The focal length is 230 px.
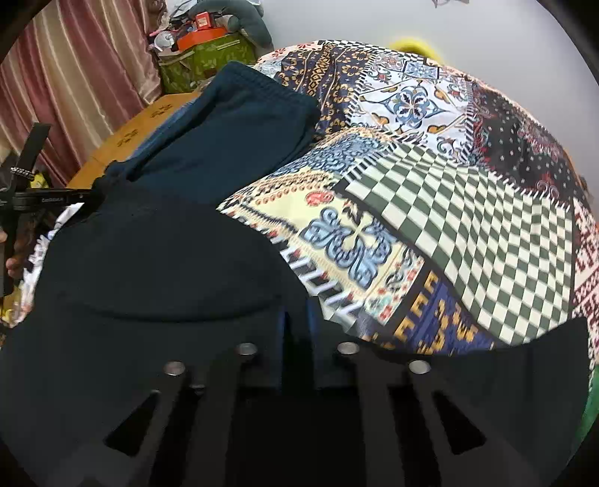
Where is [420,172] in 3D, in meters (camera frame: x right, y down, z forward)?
(0.114, -0.068, 0.178)

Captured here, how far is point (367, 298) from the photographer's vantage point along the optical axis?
121mm

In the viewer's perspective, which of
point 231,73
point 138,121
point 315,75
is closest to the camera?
point 231,73

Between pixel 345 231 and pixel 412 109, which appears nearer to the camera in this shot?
pixel 345 231

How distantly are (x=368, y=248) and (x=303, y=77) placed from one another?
0.392 meters

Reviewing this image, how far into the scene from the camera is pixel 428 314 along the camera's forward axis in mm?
120

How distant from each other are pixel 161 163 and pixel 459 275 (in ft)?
1.159

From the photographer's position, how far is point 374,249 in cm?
13.0

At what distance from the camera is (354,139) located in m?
0.209

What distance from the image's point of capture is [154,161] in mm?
265

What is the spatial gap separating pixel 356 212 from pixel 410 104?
28.6cm

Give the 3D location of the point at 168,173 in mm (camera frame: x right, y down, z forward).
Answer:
(-161, -97, 257)

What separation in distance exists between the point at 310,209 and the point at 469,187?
0.605 feet

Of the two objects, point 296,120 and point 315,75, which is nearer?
point 296,120

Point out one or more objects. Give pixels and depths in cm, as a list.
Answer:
- patchwork quilt (468, 225): 15.8 cm
- teal pants (232, 142): 26.6 cm

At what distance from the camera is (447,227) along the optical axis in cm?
14.9

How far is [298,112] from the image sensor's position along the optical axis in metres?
0.275

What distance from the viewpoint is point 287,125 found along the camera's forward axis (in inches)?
10.78
